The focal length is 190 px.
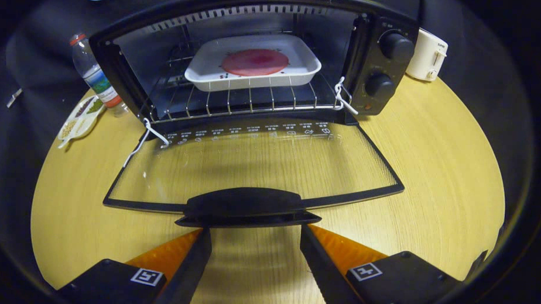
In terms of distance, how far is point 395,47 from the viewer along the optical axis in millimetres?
129

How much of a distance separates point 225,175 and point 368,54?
208mm

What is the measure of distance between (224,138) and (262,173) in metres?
0.067

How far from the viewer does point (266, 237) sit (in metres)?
0.150

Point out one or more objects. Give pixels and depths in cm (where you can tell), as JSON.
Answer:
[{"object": "wooden table", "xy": [437, 168]}, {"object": "plastic water bottle", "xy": [93, 73]}, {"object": "white tray", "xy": [253, 64]}, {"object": "flat printed packet", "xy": [80, 116]}, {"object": "white mug-like appliance", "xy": [428, 54]}, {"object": "black toaster oven", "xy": [384, 69], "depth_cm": 16.7}]

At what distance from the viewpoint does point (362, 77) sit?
179 mm

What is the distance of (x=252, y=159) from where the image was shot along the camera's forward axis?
19.7cm

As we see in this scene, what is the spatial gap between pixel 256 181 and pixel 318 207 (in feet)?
0.216

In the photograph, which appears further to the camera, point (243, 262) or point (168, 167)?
point (168, 167)

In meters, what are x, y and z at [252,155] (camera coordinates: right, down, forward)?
(-0.019, 0.005, 0.200)

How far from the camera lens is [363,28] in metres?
0.128

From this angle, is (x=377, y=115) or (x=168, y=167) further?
(x=377, y=115)

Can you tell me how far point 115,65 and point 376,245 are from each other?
0.351m

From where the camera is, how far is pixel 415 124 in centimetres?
23.8

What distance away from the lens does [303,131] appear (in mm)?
225

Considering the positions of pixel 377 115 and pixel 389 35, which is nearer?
pixel 389 35

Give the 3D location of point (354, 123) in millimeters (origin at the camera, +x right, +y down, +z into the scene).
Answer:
(116, -44, 238)

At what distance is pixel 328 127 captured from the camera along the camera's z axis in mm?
232
